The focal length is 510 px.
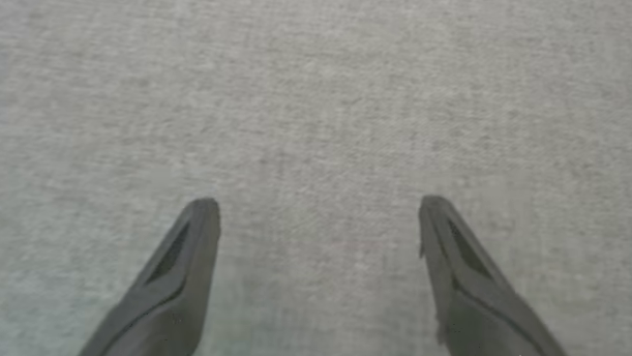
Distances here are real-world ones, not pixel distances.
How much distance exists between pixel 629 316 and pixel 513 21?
0.091 m

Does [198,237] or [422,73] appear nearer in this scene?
[198,237]

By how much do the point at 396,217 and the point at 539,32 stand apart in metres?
0.081

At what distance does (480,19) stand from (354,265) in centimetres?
9.1

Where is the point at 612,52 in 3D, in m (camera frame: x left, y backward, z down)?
(-0.089, -0.149, -0.038)

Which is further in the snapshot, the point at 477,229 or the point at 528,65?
the point at 528,65

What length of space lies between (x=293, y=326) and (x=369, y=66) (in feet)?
0.245

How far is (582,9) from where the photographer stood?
160 millimetres

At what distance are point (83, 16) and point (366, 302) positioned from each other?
115mm

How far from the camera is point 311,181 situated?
0.398 feet

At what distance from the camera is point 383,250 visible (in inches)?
4.45

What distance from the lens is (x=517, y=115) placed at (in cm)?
13.5

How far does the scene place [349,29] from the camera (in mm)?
149

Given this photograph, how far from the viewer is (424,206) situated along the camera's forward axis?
102mm

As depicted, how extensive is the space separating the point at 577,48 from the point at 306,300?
4.39 inches

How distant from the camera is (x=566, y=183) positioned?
4.88 inches

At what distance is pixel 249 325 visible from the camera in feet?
0.340

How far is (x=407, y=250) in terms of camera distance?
0.113 metres

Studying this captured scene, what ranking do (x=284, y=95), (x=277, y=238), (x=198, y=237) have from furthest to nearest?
1. (x=284, y=95)
2. (x=277, y=238)
3. (x=198, y=237)

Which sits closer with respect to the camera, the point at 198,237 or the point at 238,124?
the point at 198,237

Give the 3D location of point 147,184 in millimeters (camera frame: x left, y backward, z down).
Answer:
(39, -119, 2)

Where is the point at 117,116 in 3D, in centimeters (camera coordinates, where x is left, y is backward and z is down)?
(5.0, -12.8, -1.6)

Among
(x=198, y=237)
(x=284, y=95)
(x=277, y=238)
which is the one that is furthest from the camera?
(x=284, y=95)
